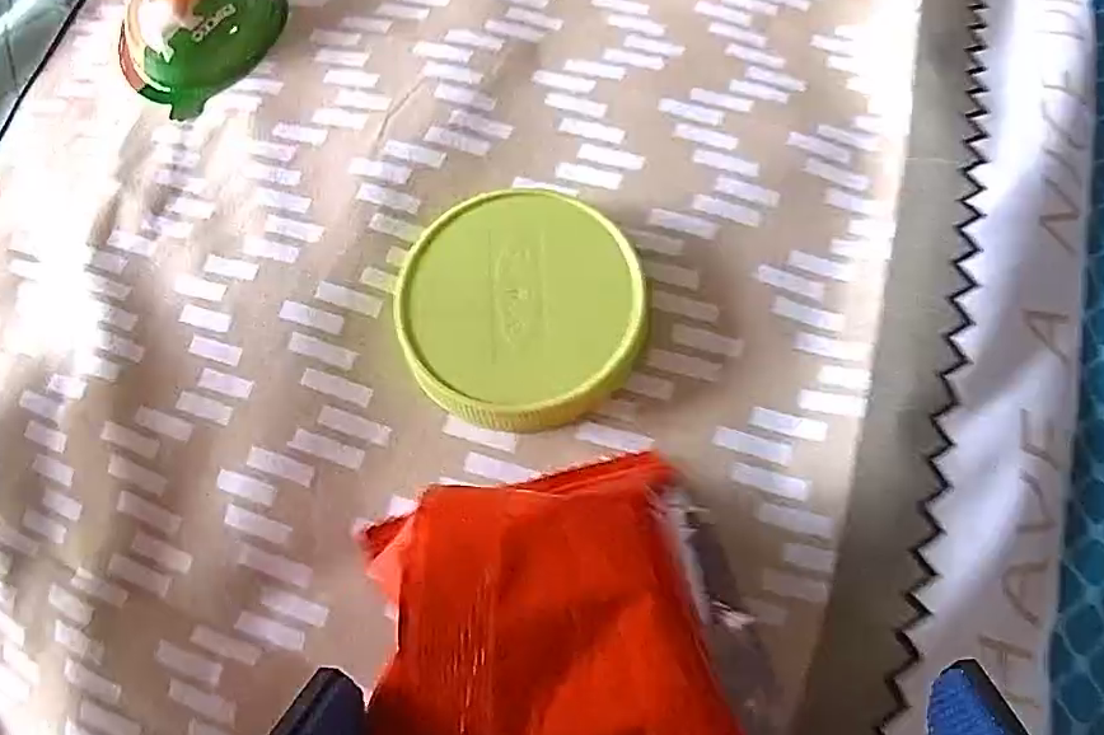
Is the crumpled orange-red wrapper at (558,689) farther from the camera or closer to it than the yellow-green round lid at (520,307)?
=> closer
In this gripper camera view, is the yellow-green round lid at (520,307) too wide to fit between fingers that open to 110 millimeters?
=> no
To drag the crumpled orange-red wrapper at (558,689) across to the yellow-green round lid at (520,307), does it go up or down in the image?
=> up
